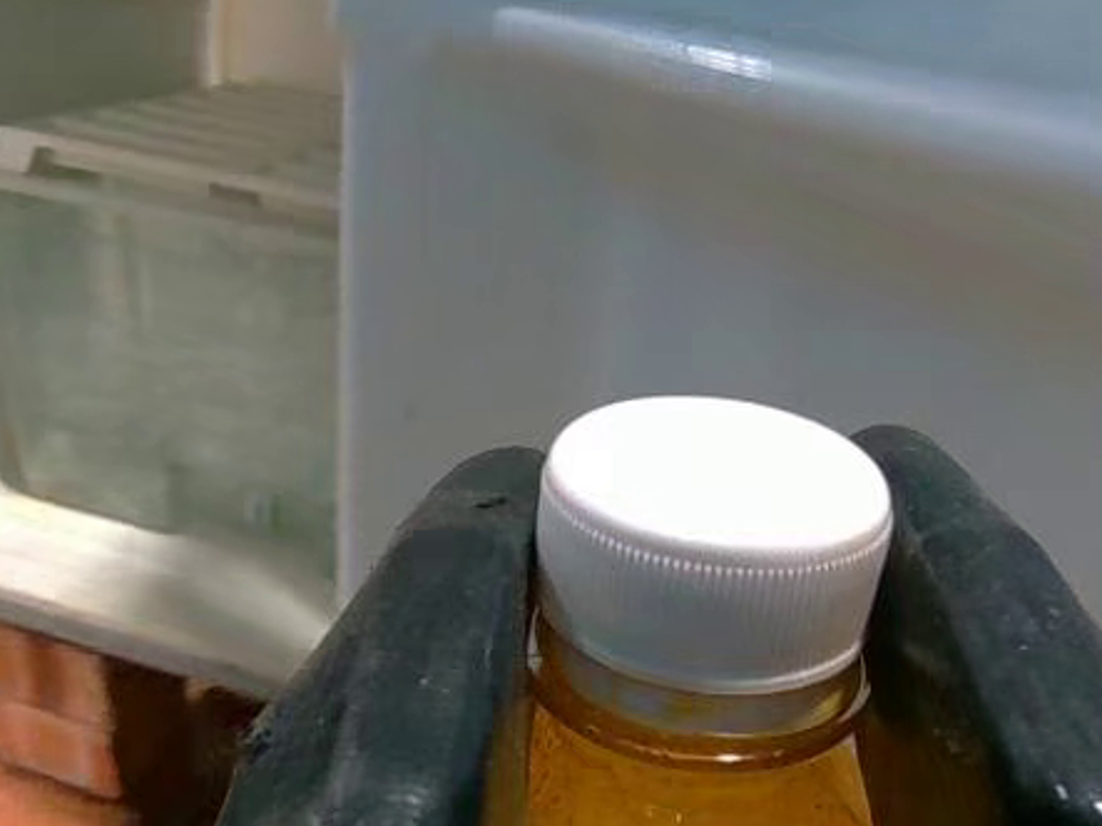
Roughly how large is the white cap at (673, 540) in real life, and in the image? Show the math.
Real size ≈ 2.6 cm
Opposite edges: (537, 521), (880, 570)
Apparent size = √((880 − 537)² + (570 − 521)²) = 346 px
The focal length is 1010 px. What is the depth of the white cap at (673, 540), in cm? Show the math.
Distance = focal length × real size ÷ apparent size = 1010 × 2.6 ÷ 346 = 7.6 cm
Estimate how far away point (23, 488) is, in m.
0.68
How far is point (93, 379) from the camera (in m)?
0.63
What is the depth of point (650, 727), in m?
0.07
